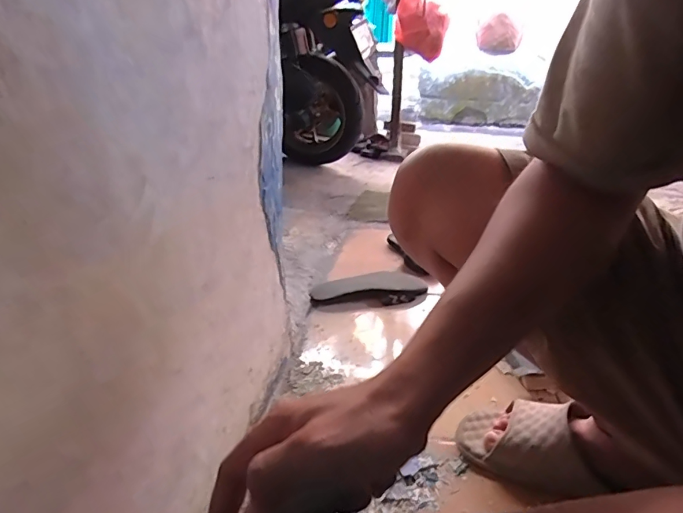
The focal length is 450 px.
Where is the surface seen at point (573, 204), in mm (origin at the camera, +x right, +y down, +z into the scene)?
(149, -33, 282)

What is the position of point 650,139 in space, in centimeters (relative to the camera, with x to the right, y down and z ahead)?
(19.0, -7.2, 26.6)

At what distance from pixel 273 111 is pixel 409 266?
611 mm

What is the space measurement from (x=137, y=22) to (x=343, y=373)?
0.52 m

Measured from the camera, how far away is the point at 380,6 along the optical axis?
228.6 cm

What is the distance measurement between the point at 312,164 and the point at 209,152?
176.1 cm

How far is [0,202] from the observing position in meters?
0.20

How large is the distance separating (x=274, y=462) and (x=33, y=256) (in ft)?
0.48

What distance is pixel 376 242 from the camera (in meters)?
1.22

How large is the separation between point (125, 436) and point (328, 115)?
6.549ft

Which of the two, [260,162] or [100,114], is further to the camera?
[260,162]

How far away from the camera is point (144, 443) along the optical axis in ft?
1.08

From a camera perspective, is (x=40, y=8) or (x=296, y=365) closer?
(x=40, y=8)

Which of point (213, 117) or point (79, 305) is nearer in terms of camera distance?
point (79, 305)

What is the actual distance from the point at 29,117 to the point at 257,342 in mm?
390

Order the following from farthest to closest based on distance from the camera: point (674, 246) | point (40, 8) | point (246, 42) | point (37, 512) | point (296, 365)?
point (296, 365)
point (246, 42)
point (674, 246)
point (37, 512)
point (40, 8)

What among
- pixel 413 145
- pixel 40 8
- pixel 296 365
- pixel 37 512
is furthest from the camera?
pixel 413 145

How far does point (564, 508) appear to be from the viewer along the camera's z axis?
21.3cm

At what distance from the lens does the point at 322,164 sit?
2.15m

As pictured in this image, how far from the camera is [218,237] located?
1.396ft

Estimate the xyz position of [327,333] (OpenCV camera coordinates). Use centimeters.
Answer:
(-2.4, 13.3, 79.0)

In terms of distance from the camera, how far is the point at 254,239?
523 millimetres

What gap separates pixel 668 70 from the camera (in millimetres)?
239
